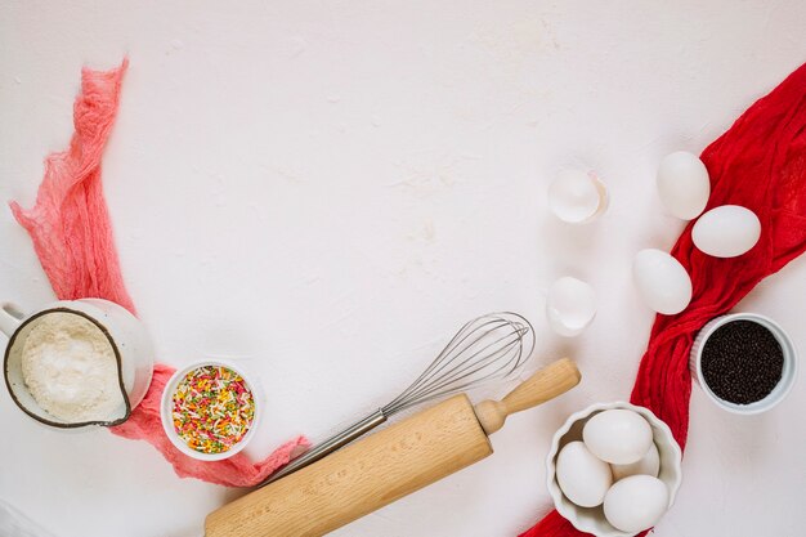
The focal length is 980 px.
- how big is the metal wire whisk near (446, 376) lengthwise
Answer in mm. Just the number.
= 259
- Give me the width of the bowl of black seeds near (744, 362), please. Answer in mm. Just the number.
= 83
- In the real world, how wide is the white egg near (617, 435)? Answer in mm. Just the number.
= 42
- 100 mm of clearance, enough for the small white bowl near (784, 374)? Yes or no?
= yes
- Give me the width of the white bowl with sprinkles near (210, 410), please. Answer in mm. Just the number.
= 81
